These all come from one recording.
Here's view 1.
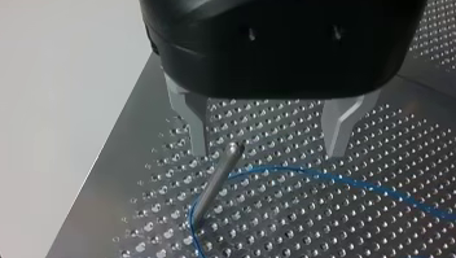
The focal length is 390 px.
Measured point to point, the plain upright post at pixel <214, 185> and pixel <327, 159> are 22 cm apart.
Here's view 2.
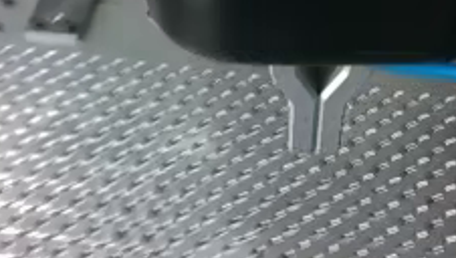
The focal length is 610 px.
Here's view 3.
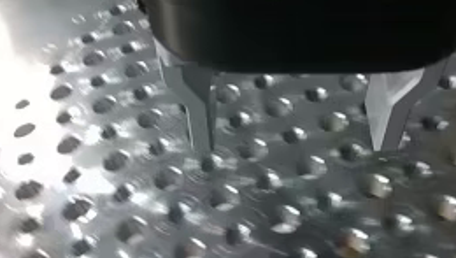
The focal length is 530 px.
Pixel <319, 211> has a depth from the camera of 15 cm.
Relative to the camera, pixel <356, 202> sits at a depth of 15 cm.
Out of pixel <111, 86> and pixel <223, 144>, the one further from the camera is pixel <111, 86>.
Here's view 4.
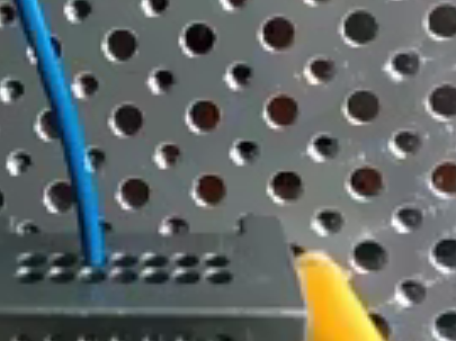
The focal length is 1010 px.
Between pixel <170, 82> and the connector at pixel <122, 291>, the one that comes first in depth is the connector at pixel <122, 291>.
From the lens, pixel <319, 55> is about 26 cm away.
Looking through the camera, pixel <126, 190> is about 27 cm away.
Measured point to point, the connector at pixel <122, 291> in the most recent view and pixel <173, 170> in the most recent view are 15 cm apart.
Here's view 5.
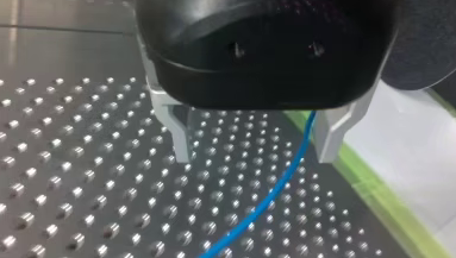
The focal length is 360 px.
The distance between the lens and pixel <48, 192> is 21 cm.
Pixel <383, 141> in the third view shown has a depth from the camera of 15 cm.
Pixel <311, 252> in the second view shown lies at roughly 43 cm from the camera.
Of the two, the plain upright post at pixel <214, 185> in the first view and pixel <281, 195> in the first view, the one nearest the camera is the plain upright post at pixel <214, 185> in the first view.
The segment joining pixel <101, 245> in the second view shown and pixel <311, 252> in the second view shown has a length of 15 cm.
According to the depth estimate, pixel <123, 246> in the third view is 16 cm from the camera.
